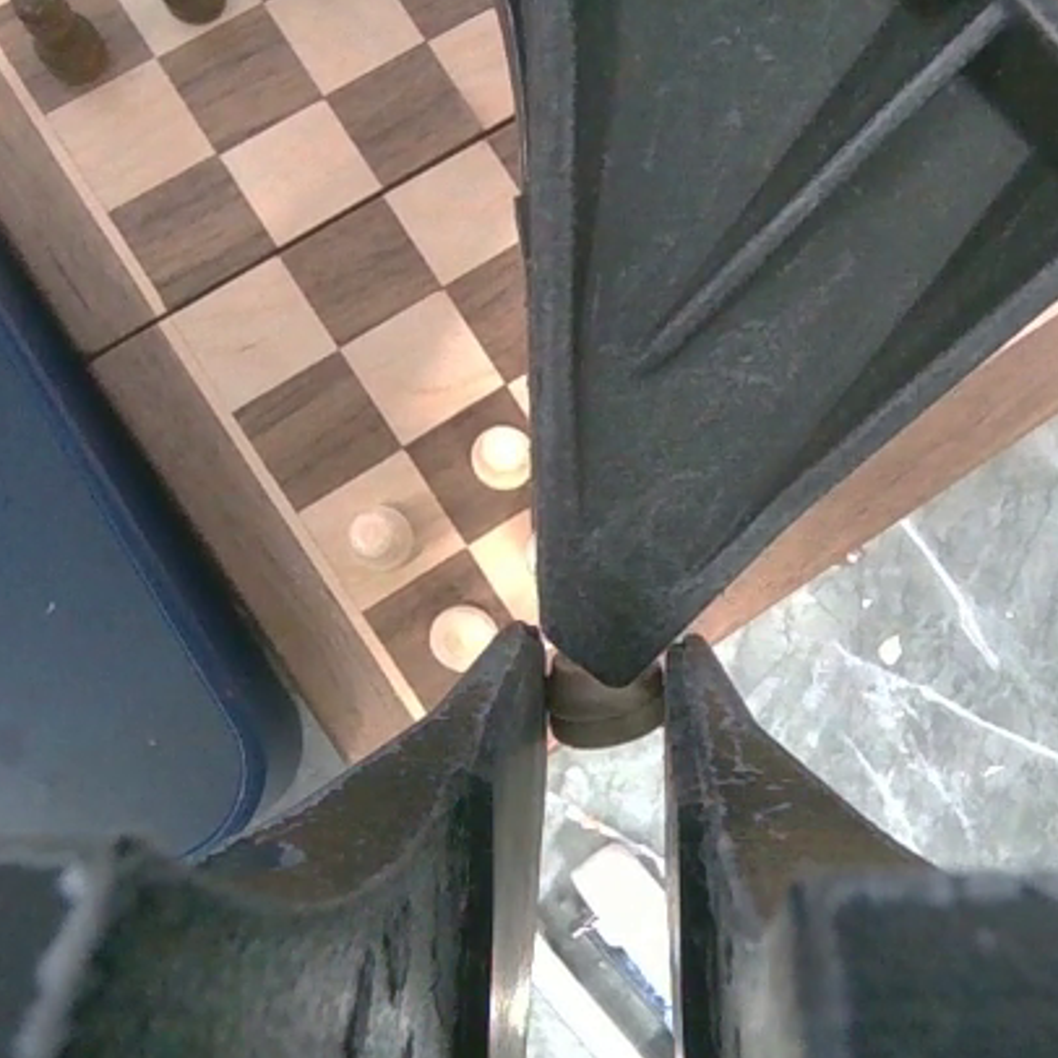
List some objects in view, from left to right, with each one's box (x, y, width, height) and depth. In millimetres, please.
1. light wooden chess piece: [347, 506, 67, 65]; 279 mm
2. light wooden chess piece: [427, 605, 73, 67]; 281 mm

